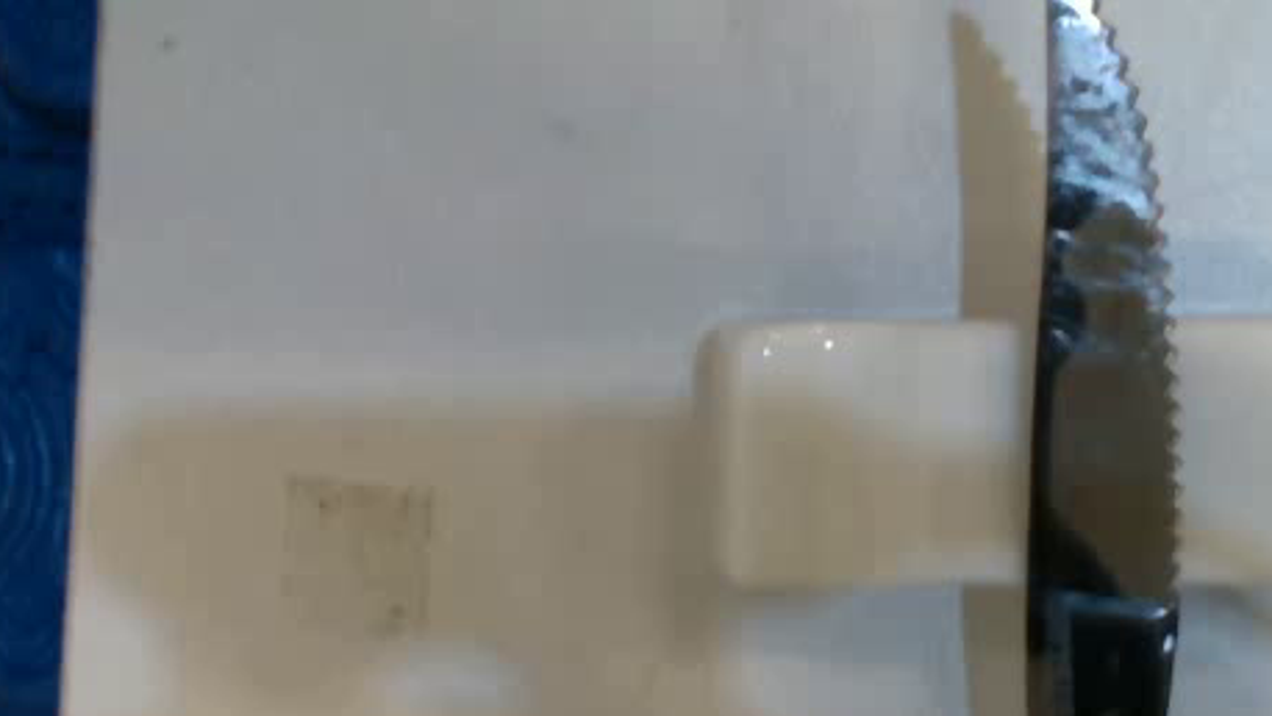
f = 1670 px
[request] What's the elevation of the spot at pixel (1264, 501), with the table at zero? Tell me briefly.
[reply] Measured up from the table, the spot at pixel (1264, 501) is at 0.015 m.
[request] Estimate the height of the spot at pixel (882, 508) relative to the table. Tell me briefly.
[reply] Measured up from the table, the spot at pixel (882, 508) is at 0.016 m.
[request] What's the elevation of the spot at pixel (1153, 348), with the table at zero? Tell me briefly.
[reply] Measured up from the table, the spot at pixel (1153, 348) is at 0.019 m.
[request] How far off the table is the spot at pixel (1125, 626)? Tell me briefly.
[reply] The spot at pixel (1125, 626) is 0.018 m above the table.
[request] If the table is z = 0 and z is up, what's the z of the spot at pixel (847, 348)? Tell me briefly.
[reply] Relative to the table, the height of the spot at pixel (847, 348) is 0.016 m.
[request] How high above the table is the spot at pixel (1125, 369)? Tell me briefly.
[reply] The spot at pixel (1125, 369) is 0.019 m above the table.
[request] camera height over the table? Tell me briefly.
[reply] The lens's height over the table is 0.219 m.
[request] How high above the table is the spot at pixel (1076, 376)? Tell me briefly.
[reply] Measured up from the table, the spot at pixel (1076, 376) is at 0.019 m.
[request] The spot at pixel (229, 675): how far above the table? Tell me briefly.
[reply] The spot at pixel (229, 675) is 0.000 m above the table.
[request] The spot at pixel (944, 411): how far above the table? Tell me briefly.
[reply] Measured up from the table, the spot at pixel (944, 411) is at 0.016 m.
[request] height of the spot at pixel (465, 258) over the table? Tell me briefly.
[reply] The spot at pixel (465, 258) is 0.000 m above the table.
